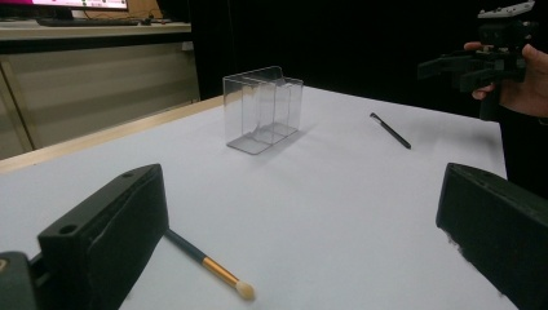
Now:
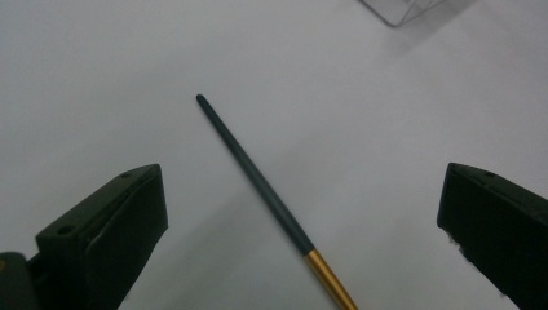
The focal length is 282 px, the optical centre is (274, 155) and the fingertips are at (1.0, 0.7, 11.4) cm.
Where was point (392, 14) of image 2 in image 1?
[253, 149]
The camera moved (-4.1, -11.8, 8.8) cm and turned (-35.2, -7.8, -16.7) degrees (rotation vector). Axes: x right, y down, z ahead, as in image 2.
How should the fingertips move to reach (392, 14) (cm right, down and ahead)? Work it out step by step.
In image 1: (253, 149)
Lens distortion: small
Corrected for the turn = (253, 149) rotated by (35.2, 7.8, 16.7) degrees = (325, -52)
Parallax in x = 325 - 392 = -67 px
Pixels from centre = 325 - 274 = 51 px
Depth = (focal length * move right - pixels from centre * move ahead) / parallax = (282 * (-4.1) - 51 * 8.8) / (-67) = (-1156.2 - 448.8) / (-67) = -1605 / (-67) = 24.0 cm
Right of the camera: about 10.2 cm
Down from the camera: about -12.1 cm
Offset = (right, down, depth) - fingertips = (10.2, -12.1, 24.0) - (1.0, 0.7, 11.4) = (9.2, -12.8, 12.6) cm
Between the fingers? no
